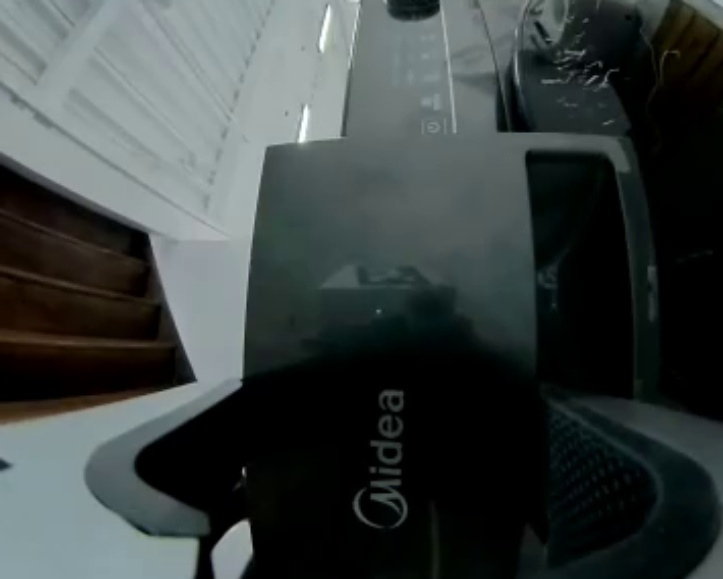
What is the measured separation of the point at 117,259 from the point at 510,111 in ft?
6.450

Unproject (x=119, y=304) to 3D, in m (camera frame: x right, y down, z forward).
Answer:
(-1.238, 0.112, 1.395)

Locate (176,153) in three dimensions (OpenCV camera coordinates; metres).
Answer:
(-1.471, -1.007, 2.093)

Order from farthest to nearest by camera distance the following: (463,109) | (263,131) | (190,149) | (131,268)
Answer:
1. (263,131)
2. (190,149)
3. (131,268)
4. (463,109)

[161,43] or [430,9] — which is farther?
[161,43]

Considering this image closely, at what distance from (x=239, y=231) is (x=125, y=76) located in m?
1.704

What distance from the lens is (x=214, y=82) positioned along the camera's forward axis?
235.7cm

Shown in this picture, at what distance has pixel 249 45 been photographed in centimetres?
272.0

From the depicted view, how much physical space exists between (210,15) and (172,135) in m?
1.279

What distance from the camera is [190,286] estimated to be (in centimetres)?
177.1

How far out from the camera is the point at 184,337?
5.554ft

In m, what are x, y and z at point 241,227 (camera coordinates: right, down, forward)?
(-1.222, -0.604, 2.996)

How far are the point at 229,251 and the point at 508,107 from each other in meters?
1.862

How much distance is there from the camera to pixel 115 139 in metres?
1.524

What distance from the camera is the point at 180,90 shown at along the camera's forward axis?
6.473ft

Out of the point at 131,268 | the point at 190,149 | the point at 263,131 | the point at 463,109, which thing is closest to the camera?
the point at 463,109

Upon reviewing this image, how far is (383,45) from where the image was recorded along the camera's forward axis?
241mm

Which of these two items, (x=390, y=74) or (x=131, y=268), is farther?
(x=131, y=268)

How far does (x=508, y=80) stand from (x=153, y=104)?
8.221 ft

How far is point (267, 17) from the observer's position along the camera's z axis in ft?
9.292

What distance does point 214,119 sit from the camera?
2.471 m

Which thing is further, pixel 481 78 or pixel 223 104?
pixel 223 104

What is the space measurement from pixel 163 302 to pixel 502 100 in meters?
2.002
